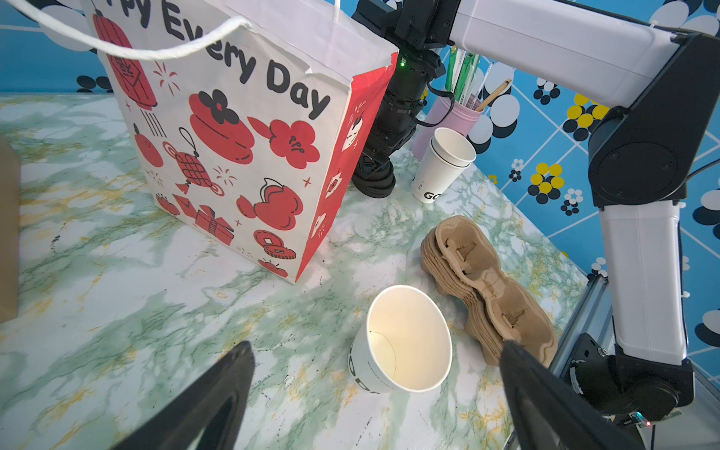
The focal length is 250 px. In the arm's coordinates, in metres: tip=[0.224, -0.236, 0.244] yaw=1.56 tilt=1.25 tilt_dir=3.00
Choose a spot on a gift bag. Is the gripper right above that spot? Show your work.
Gift bag: at (248, 117)
Going straight down, the gripper lands at: (290, 425)
Offset right in the picture: about -0.089 m
Offset up in the picture: about 0.145 m
Picture right, in the arm's axes = (cos(yaw), sin(yaw)) = (cos(1.56), sin(1.56)) = (0.011, 1.000)
Picture up, in the arm's axes = (-sin(yaw), cos(yaw)) = (-1.000, 0.011)
Move = offset right * picture right + offset up * picture up = -0.089 * (0.011, 1.000) + 0.145 * (-1.000, 0.011) = (-0.146, -0.087) m
New position = tip + move = (0.224, -0.236) + (-0.146, -0.087) = (0.078, -0.323) m
Length of the move = sqrt((-0.146)^2 + (-0.087)^2) = 0.170 m
Lined up (within 0.02 m)? 0.170 >= 0.02, so no
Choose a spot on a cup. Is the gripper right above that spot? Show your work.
Cup: at (448, 156)
Going straight down, the gripper lands at: (290, 425)
Offset right in the picture: about 0.180 m
Offset up in the picture: about 0.334 m
Picture right, in the arm's axes = (cos(yaw), sin(yaw)) = (cos(1.56), sin(1.56)) = (0.011, 1.000)
Picture up, in the arm's axes = (-sin(yaw), cos(yaw)) = (-1.000, 0.011)
Move = offset right * picture right + offset up * picture up = 0.180 * (0.011, 1.000) + 0.334 * (-1.000, 0.011) = (-0.332, 0.184) m
New position = tip + move = (0.224, -0.236) + (-0.332, 0.184) = (-0.108, -0.052) m
Length of the move = sqrt((-0.332)^2 + 0.184^2) = 0.380 m
Lined up (within 0.02 m)? 0.380 >= 0.02, so no
